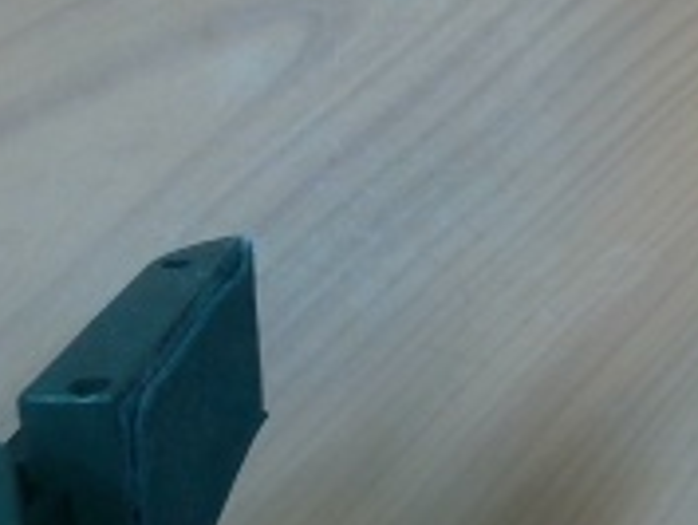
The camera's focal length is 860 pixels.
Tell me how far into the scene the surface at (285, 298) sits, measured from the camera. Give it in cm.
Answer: 14.1 cm.
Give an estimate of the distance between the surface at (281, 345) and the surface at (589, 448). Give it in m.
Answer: 0.051 m.
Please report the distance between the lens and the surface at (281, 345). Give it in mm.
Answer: 138 mm.
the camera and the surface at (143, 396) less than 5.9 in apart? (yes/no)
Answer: Yes.
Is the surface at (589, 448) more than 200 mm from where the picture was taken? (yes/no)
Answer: No.
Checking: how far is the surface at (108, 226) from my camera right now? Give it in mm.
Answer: 145 mm.
